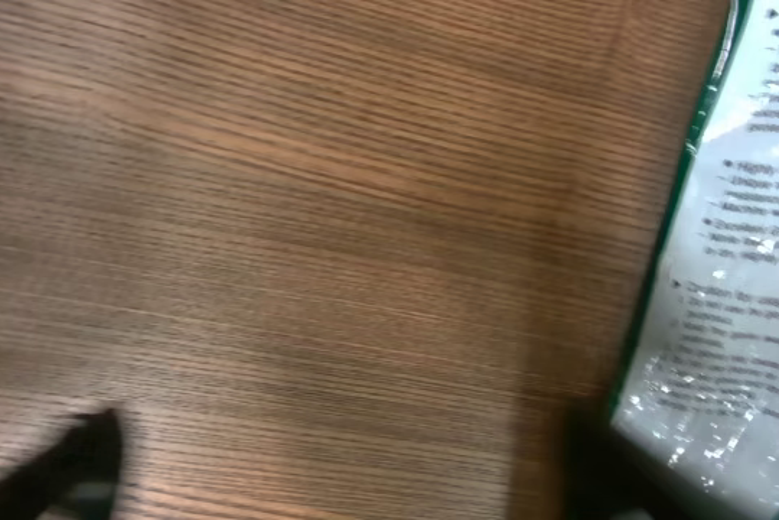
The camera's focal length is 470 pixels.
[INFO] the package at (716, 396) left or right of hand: right
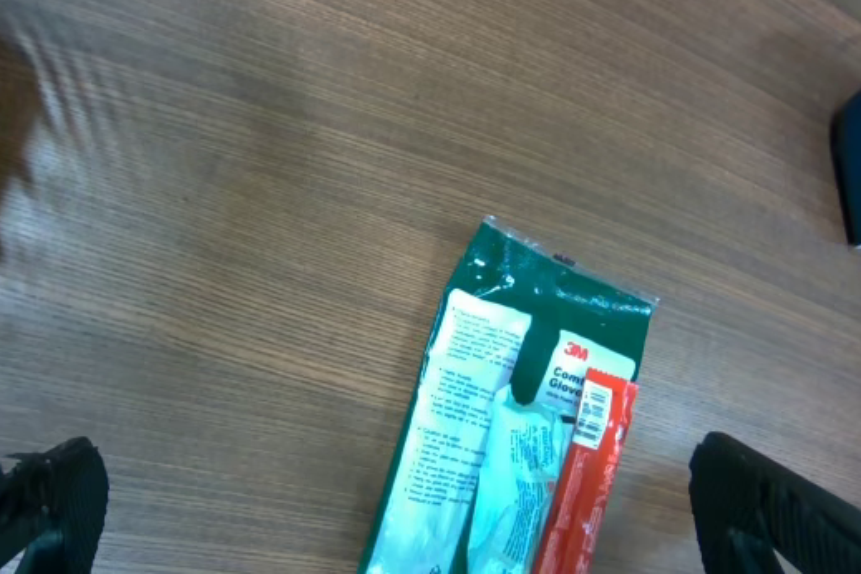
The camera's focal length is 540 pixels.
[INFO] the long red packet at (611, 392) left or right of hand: right
